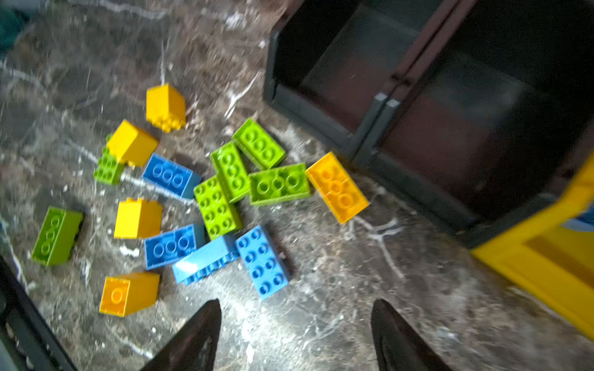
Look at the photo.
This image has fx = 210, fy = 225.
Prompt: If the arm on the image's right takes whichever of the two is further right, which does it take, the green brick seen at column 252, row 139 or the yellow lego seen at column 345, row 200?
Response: the yellow lego

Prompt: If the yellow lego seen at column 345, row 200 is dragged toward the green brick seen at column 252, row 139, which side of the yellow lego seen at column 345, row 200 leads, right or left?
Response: left

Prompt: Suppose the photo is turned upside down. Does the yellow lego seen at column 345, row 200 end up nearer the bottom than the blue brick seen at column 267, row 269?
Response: yes

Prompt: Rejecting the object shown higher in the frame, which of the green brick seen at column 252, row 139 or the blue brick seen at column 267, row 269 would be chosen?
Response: the blue brick

